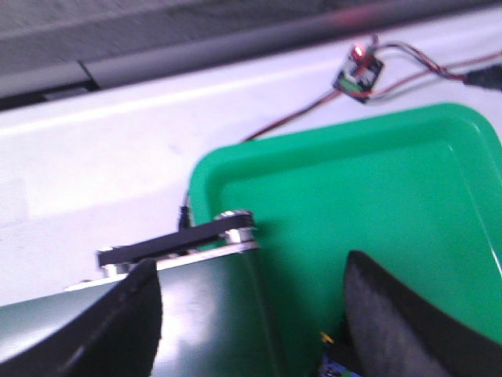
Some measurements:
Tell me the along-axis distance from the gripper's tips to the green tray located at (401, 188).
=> About 0.214 meters.
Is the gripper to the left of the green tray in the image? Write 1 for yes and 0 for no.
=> 1
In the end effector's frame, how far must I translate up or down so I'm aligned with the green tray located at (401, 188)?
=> 0.054 meters down.
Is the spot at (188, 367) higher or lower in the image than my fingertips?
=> Lower.
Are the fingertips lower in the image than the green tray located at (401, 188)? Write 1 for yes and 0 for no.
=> 1.
